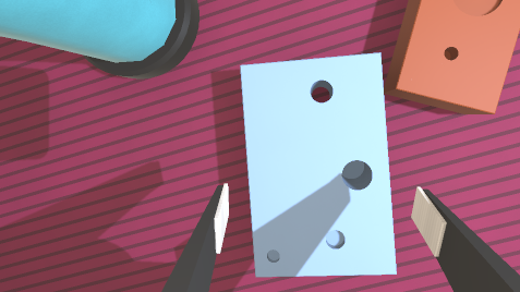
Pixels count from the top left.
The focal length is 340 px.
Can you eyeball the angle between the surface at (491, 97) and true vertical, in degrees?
90
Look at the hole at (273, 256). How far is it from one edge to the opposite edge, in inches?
0.3
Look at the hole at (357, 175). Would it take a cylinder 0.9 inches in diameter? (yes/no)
No.
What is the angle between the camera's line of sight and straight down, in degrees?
11
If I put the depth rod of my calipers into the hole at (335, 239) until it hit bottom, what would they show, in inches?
0.2
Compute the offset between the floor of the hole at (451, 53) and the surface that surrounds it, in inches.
0.4
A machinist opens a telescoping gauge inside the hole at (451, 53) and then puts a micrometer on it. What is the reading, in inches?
0.3
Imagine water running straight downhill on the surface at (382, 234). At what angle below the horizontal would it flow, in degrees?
0
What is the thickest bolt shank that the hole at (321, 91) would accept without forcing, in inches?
0.5
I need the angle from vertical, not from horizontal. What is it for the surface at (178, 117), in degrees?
90
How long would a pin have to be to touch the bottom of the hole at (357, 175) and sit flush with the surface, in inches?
1.3
